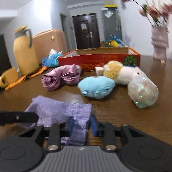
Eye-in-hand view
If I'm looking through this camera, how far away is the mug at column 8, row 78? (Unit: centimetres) 41.3cm.
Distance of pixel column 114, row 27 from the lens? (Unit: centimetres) 255.2cm.
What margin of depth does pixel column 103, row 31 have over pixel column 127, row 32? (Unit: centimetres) 75.6cm.
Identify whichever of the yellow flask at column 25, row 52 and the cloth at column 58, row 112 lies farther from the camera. The yellow flask.
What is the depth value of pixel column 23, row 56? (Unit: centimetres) 48.5cm.
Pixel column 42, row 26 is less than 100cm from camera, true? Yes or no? No.
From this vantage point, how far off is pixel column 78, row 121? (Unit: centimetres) 14.4cm.
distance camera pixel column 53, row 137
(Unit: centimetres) 6.4cm.
